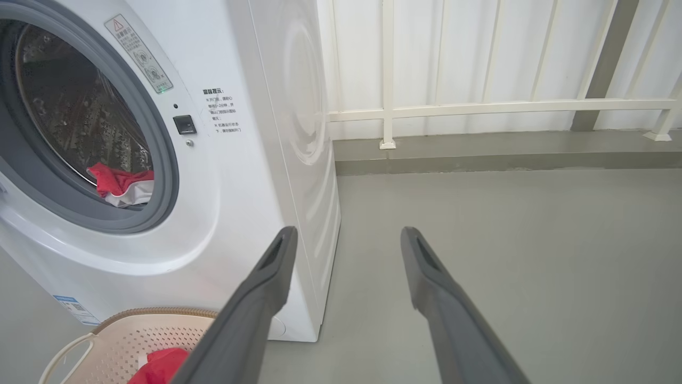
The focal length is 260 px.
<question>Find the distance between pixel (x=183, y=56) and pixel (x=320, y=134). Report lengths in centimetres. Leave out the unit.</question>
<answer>37.7</answer>
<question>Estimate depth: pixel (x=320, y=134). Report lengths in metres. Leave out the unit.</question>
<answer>0.614</answer>
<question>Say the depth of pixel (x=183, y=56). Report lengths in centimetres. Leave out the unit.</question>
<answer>25.4</answer>
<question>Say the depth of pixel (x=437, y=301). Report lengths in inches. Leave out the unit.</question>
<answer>3.0</answer>
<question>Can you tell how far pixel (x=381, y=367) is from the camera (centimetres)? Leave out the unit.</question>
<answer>51.3</answer>
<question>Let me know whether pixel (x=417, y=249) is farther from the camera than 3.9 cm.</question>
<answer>Yes.</answer>
